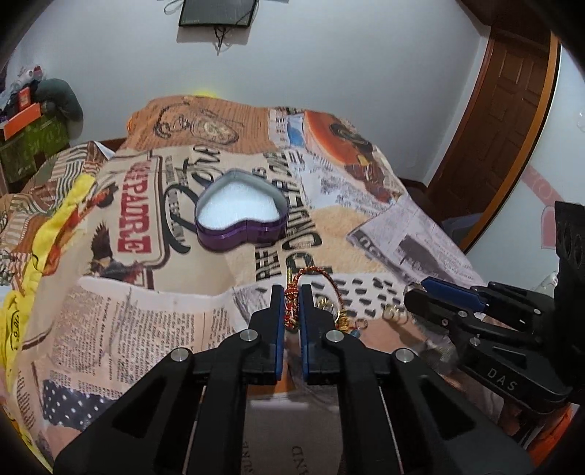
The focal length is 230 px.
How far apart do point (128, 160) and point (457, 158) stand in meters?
2.25

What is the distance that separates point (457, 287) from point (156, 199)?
331mm

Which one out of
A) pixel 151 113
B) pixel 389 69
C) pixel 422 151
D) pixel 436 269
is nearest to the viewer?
pixel 436 269

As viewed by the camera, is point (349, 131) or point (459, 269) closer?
point (459, 269)

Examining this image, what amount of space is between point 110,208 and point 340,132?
67.0 cm

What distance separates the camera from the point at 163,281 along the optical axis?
0.18m

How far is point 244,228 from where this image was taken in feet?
0.73

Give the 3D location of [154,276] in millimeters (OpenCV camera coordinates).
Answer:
(-132, 38, 181)

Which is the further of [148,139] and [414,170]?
[414,170]

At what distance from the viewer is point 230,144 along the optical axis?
486mm

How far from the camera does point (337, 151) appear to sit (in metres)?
0.62

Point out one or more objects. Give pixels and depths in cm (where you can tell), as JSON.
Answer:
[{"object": "red-and-gold wire bracelet", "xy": [322, 275]}, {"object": "wooden door", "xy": [508, 121]}, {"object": "tin", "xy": [240, 235], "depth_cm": 22.5}]

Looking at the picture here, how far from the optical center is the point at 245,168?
0.34 metres

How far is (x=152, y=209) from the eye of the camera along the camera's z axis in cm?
23.3

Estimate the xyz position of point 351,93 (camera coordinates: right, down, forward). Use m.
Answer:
(0.393, -0.963, 1.271)

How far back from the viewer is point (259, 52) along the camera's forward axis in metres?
0.97

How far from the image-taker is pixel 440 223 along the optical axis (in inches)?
61.41

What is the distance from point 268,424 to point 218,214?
0.643 ft
